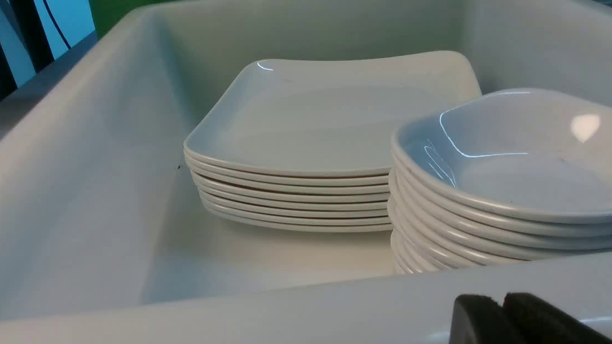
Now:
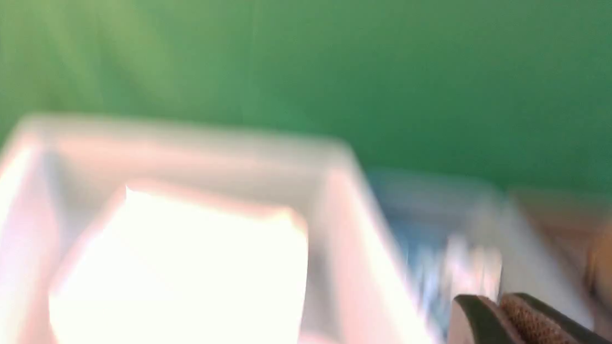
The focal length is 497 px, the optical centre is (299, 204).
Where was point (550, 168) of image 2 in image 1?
out of view
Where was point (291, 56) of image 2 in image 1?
out of view
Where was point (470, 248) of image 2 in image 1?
out of view
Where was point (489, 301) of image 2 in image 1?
on the gripper
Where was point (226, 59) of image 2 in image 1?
out of view
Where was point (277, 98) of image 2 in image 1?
out of view
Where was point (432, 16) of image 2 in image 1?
out of view
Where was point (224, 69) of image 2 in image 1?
out of view
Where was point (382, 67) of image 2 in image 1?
out of view
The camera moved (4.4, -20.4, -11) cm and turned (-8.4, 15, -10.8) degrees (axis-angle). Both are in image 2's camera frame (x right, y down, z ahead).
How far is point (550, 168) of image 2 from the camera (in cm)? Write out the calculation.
Same point in image 1: out of view, so can't triangulate
Depth ≈ 73.0 cm
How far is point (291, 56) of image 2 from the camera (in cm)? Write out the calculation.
Same point in image 1: out of view, so can't triangulate
Depth ≈ 59.9 cm
